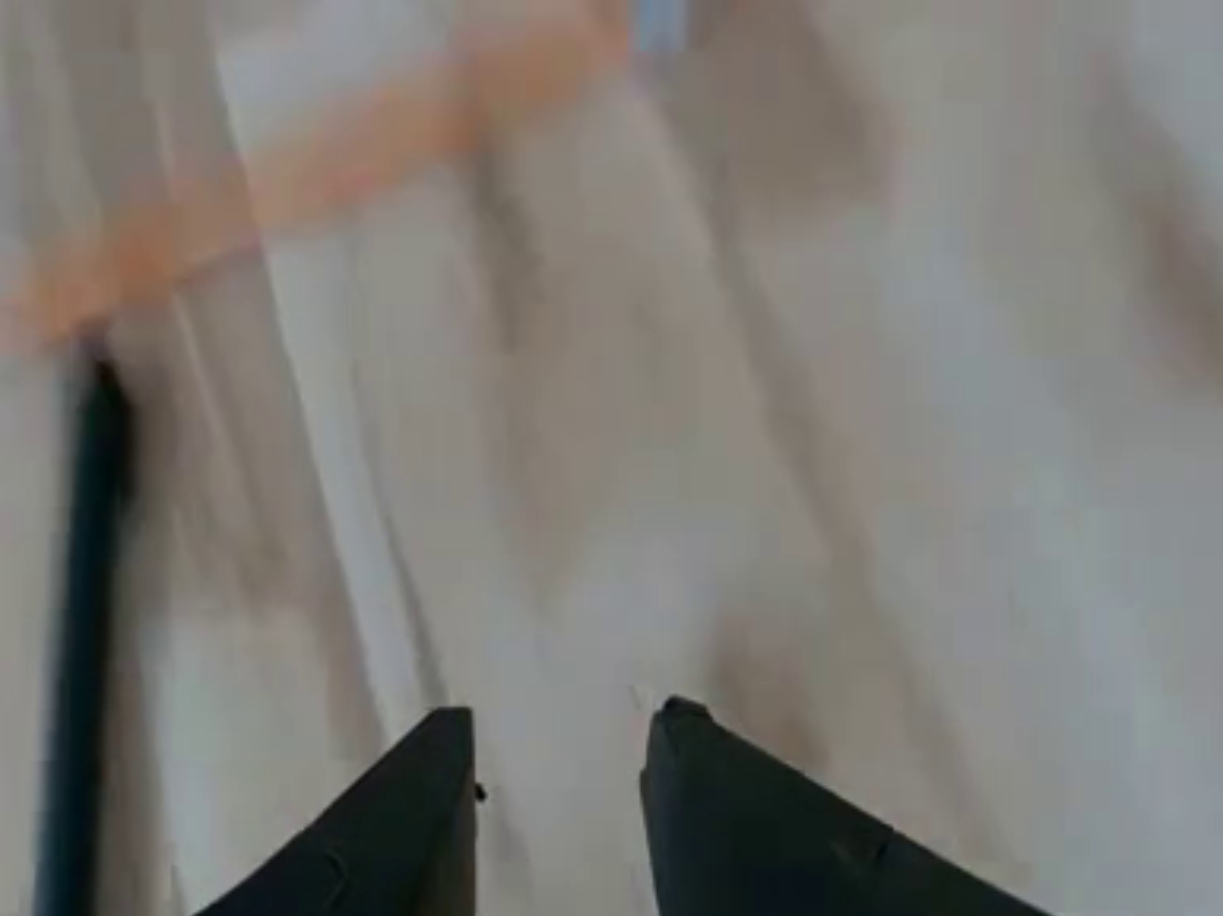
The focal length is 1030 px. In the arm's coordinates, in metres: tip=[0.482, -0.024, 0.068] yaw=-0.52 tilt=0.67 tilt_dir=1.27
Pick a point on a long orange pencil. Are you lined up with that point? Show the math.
Long orange pencil: at (435, 112)
Where the gripper would land, going straight down: (615, 816)
Gap right in the image: about -0.034 m
Gap up in the image: about 0.152 m
Image right, in the arm's axes = (cos(yaw), sin(yaw)) = (cos(-0.52), sin(-0.52)) = (0.868, -0.497)
Image up, in the arm's axes = (-sin(yaw), cos(yaw)) = (0.497, 0.868)
Move = gap right * image right + gap up * image up = -0.034 * (0.868, -0.497) + 0.152 * (0.497, 0.868) = (0.046, 0.149) m
Target = tip + move = (0.482, -0.024) + (0.046, 0.149) = (0.528, 0.125) m
Length of the move = sqrt(0.046^2 + 0.149^2) = 0.156 m
Lined up (within 0.02 m)? 0.156 >= 0.02, so no
